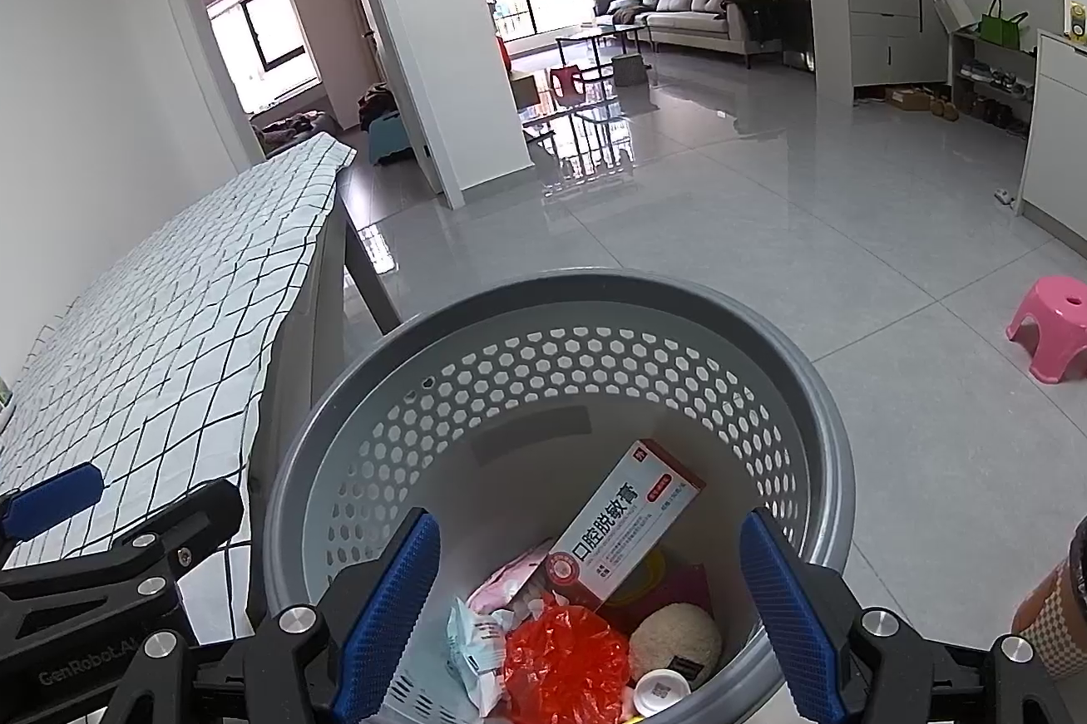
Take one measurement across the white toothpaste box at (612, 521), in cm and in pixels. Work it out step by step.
Actual size ≈ 5.1 cm
Edges: (588, 501), (648, 551)
Size in pixels = √((648 − 588)² + (551 − 501)²) = 78 px
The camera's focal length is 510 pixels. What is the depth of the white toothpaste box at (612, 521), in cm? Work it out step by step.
Distance = focal length × actual size / size in pixels = 510 × 5.1 / 78 = 33.3 cm
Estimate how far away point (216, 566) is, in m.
0.161
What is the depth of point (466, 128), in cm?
200.8
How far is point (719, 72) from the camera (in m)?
3.380
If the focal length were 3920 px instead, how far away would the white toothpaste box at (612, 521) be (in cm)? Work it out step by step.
Distance = focal length × actual size / size in pixels = 3920 × 5.1 / 78 = 256.3 cm
